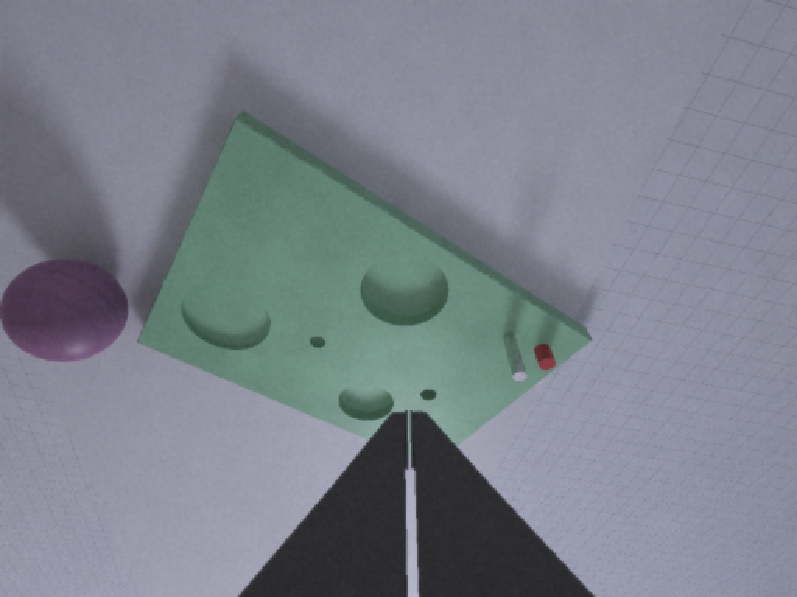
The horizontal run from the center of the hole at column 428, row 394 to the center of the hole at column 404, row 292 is 62 millimeters.
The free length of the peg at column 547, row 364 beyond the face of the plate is 9 millimeters.
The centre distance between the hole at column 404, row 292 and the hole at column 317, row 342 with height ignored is 47 millimeters.
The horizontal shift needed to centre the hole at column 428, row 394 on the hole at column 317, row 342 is 60 millimeters.
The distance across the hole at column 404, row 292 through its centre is 36 millimeters.
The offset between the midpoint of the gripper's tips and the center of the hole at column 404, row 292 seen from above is 3 millimeters.
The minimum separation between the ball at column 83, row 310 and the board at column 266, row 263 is 7 millimeters.
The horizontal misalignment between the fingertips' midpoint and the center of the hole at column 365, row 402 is 68 millimeters.
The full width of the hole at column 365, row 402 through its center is 27 millimeters.
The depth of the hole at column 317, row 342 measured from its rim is 3 millimeters.
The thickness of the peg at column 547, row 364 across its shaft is 7 millimeters.
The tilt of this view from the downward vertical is 37°.
